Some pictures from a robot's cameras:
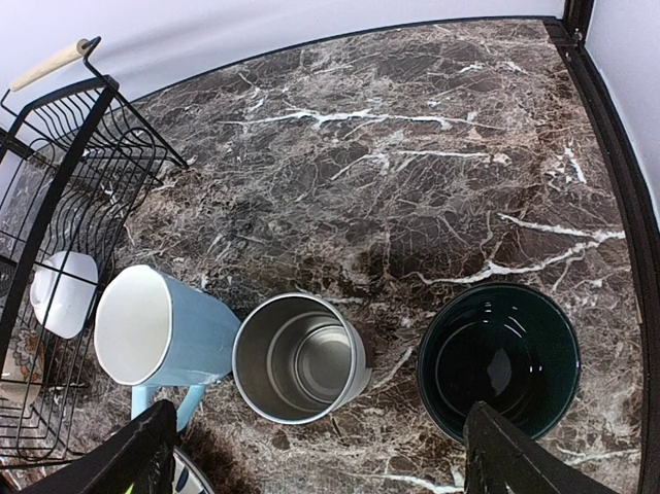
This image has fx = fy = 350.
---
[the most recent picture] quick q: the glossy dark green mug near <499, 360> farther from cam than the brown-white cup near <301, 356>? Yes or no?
no

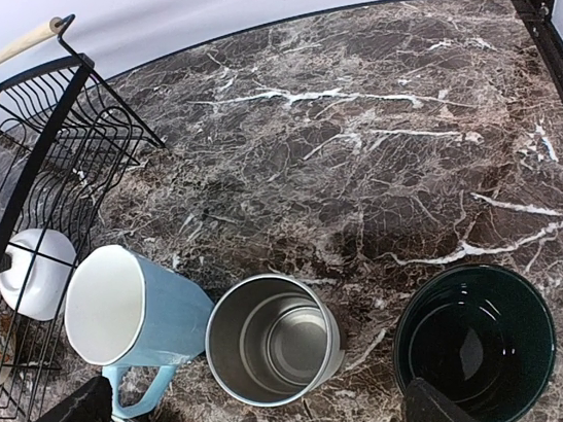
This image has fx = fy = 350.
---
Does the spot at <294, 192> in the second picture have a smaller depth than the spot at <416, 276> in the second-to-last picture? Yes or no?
no

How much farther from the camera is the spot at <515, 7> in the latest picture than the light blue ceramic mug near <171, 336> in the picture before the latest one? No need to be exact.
123 millimetres

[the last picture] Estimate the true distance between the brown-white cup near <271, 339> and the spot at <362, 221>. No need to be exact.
120 millimetres

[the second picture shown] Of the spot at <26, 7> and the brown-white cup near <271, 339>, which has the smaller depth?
the brown-white cup near <271, 339>

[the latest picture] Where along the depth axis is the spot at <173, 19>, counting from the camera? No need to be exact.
458 millimetres

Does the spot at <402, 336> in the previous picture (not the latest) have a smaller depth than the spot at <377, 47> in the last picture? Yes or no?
yes

